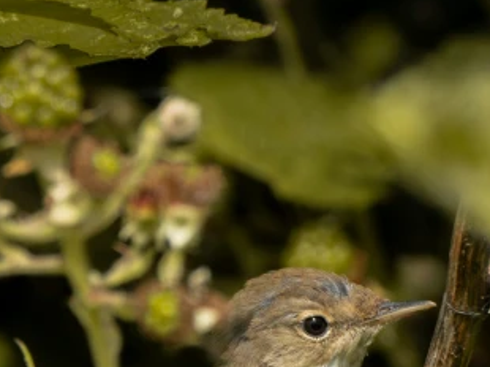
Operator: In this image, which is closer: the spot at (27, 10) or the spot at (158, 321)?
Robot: the spot at (158, 321)
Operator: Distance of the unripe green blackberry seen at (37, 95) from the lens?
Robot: 31.3 cm
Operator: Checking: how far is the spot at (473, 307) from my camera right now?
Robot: 42.4 cm
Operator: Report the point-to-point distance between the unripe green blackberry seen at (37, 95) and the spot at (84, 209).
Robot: 1.8 cm
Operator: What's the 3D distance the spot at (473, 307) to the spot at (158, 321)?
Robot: 12.0 cm
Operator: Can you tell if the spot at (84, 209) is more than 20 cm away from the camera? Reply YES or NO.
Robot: YES
